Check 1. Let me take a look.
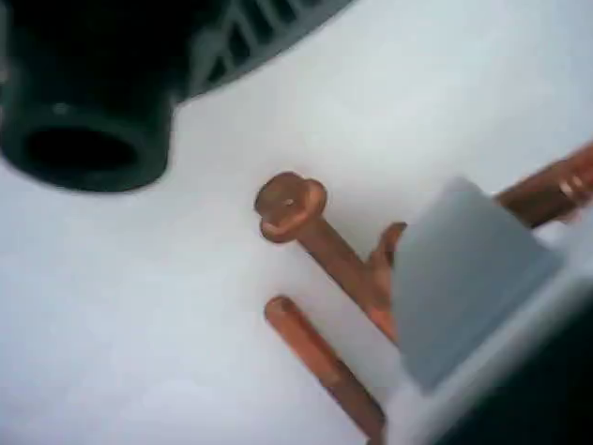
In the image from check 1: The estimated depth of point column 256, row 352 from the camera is 0.185 meters.
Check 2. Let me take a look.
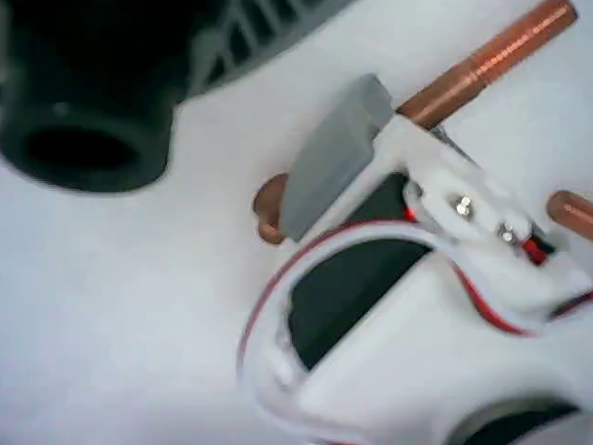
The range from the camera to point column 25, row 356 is 0.222 meters.
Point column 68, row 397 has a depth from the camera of 0.212 meters.
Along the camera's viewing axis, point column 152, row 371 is 0.217 meters out.
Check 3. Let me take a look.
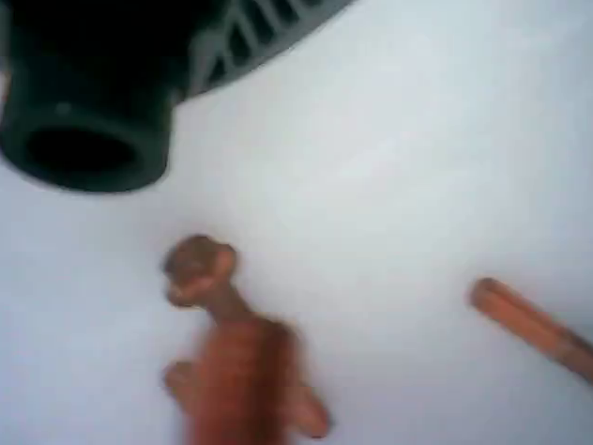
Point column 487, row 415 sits 0.189 meters from the camera.
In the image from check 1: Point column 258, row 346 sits 0.185 meters from the camera.
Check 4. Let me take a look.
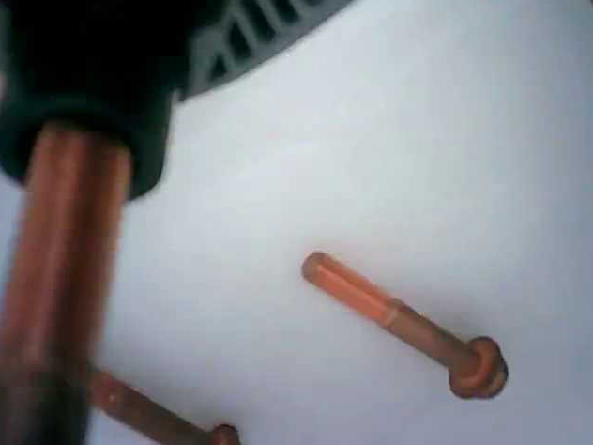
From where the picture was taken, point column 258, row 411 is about 0.191 meters away.
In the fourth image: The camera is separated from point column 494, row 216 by 0.256 meters.
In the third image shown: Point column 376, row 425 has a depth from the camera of 0.188 meters.
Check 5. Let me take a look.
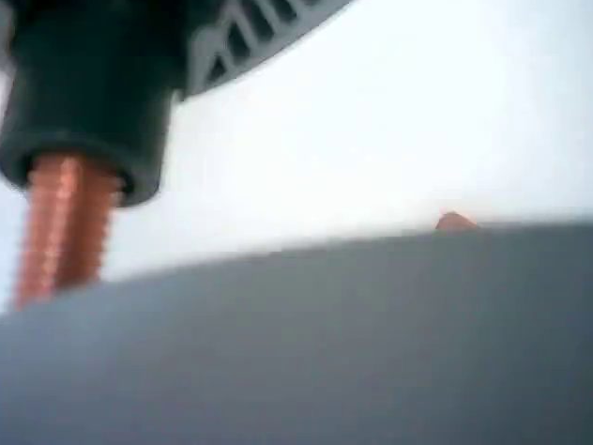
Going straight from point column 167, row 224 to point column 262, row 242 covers 0.067 meters.
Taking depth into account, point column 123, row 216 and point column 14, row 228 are 0.067 meters apart.
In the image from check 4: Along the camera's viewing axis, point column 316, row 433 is 0.190 meters out.
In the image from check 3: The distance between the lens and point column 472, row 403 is 0.191 meters.
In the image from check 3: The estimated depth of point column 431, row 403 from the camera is 0.192 meters.
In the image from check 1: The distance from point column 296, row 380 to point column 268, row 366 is 0.014 meters.
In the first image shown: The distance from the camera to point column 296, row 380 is 0.185 meters.
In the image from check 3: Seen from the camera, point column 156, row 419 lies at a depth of 0.192 meters.
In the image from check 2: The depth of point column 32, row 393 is 0.212 meters.
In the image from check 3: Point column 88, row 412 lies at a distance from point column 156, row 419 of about 0.031 meters.
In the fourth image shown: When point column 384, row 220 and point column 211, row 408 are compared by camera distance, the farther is point column 384, row 220.
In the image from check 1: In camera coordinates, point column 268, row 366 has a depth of 0.185 meters.
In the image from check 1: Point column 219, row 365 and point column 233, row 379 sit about 0.008 meters from each other.
